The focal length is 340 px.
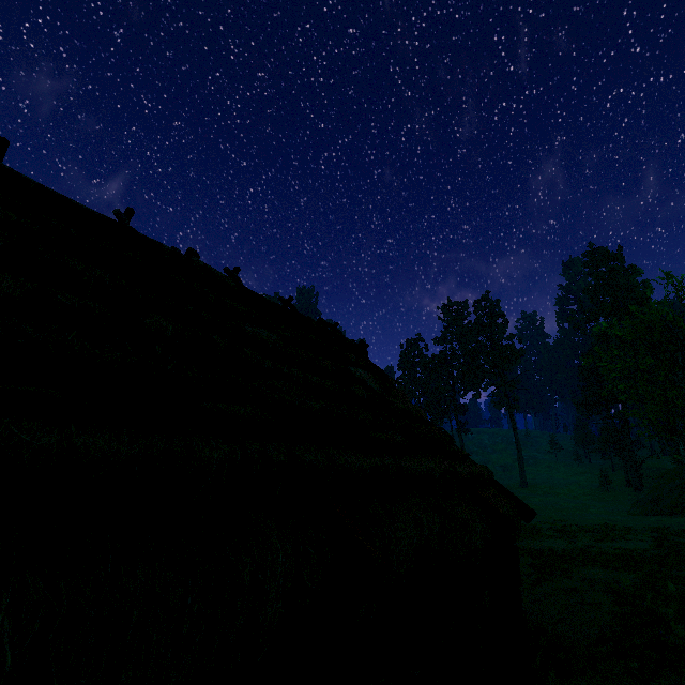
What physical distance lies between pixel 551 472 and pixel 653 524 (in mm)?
47542

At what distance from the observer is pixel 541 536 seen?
21.5 meters

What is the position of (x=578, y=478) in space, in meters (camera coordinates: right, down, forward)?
(43.52, 25.16, 63.16)

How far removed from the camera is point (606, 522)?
100 ft

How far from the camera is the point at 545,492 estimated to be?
177ft

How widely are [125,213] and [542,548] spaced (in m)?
22.8

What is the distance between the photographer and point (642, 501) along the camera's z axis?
117 feet

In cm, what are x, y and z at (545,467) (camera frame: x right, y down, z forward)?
(4464, 2744, 7538)

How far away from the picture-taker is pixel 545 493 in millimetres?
53375

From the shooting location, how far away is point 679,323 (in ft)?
113

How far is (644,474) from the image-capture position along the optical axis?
62375mm

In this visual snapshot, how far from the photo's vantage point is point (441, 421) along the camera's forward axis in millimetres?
66125

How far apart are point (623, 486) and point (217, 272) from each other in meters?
75.1

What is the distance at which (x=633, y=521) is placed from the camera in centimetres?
3080

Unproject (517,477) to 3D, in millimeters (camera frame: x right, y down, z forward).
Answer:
(35766, 27672, 70000)
